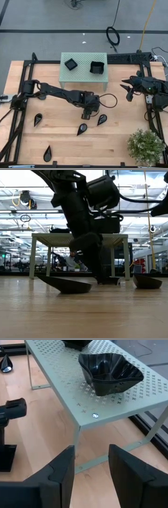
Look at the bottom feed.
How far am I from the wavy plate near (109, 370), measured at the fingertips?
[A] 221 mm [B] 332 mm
[A]
